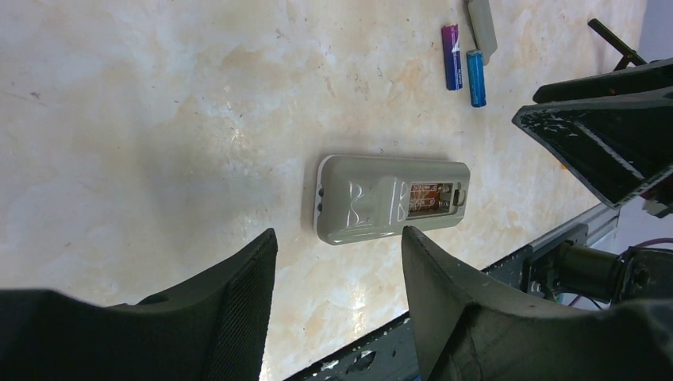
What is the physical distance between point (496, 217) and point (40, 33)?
1.139ft

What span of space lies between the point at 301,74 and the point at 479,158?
18.9 cm

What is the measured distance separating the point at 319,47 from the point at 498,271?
29.9 centimetres

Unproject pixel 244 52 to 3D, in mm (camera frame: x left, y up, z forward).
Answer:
(44, 62, 153)

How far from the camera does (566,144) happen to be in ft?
0.688

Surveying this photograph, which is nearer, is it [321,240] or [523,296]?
[523,296]

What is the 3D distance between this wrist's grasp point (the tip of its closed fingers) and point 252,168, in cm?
5.5

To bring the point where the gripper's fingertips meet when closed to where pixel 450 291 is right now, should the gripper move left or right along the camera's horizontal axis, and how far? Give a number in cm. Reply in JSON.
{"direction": "right", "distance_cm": 2.6}

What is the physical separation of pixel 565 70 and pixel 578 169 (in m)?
0.235

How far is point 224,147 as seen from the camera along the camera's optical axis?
15.5 centimetres

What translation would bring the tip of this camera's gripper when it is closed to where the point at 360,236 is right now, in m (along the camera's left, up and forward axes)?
(-0.010, -0.006, 0.044)

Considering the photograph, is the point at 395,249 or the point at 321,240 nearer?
the point at 321,240

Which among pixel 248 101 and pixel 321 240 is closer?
pixel 248 101

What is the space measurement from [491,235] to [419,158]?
148mm

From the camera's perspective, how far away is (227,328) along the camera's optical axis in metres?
0.079

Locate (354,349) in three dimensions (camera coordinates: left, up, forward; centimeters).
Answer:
(-0.8, -11.0, 23.7)

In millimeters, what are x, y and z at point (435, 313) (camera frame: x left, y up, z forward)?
(-26, -35, 97)

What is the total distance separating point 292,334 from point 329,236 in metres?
0.066

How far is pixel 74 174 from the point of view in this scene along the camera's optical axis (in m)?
0.122

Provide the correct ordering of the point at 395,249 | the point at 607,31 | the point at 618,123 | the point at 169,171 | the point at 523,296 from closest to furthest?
the point at 523,296 → the point at 169,171 → the point at 618,123 → the point at 395,249 → the point at 607,31

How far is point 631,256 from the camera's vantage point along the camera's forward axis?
1.271ft

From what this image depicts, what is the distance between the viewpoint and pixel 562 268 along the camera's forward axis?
43.0 cm

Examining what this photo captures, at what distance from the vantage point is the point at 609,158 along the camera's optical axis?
0.195 meters

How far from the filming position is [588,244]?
1.830 ft

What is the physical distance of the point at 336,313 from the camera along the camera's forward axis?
8.68 inches

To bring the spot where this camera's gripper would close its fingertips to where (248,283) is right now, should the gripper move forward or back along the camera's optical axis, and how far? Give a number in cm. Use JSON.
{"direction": "back", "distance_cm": 5.2}

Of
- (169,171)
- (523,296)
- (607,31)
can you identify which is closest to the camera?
(523,296)
